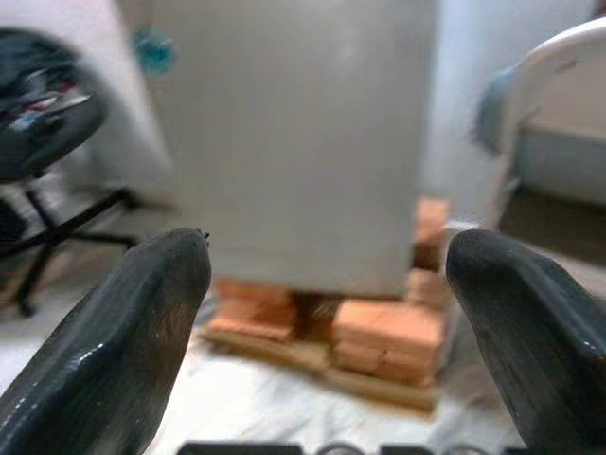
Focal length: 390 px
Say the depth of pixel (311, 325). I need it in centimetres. 87.3 centimetres
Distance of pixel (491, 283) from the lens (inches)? 3.2 inches
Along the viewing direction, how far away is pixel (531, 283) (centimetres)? 7.1 centimetres
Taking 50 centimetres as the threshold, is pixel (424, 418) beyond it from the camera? Yep
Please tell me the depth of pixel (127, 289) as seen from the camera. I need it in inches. 2.6 inches
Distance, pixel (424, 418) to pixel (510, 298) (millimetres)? 884 millimetres
